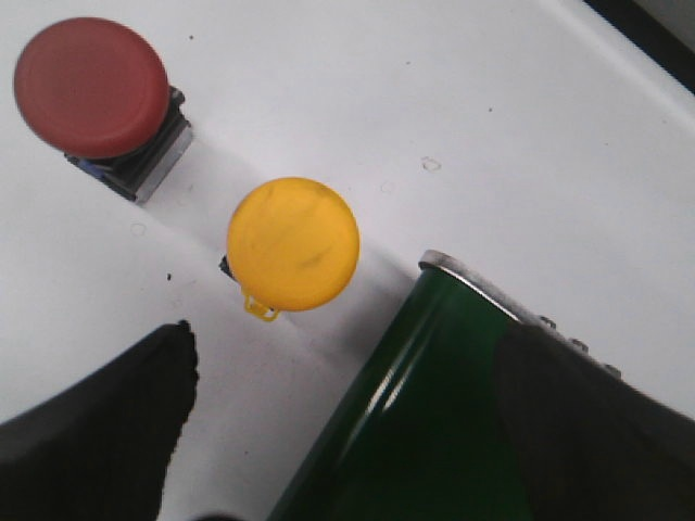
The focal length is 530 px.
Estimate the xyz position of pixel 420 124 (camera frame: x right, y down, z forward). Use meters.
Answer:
(0.033, -0.051, 0.241)

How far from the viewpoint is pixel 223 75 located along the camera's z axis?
0.224m

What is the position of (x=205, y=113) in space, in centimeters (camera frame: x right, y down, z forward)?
(-5.9, -5.1, 22.1)

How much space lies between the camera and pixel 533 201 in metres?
0.250

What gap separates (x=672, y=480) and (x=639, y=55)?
260mm

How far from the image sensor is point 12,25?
0.689 feet

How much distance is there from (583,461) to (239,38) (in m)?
0.204

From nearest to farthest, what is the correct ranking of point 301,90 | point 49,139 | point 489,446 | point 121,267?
1. point 49,139
2. point 489,446
3. point 121,267
4. point 301,90

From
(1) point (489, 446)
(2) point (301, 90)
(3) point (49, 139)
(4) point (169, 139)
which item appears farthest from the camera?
(2) point (301, 90)

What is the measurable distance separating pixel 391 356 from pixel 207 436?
0.306 feet

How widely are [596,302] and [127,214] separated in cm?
21.1

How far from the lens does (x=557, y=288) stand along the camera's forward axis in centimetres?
24.8

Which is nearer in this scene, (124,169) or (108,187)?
(124,169)

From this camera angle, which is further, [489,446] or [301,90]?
[301,90]

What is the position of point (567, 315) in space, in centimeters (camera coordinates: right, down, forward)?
(10.1, 3.7, 24.8)

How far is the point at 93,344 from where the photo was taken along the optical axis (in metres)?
0.204

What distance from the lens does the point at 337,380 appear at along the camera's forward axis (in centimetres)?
22.3

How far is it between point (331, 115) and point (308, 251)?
3.92 inches

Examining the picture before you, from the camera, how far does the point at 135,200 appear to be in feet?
0.651

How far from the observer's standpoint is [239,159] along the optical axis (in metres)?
0.222

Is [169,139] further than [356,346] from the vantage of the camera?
No

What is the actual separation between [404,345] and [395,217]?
0.276ft

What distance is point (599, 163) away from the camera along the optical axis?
10.19 inches
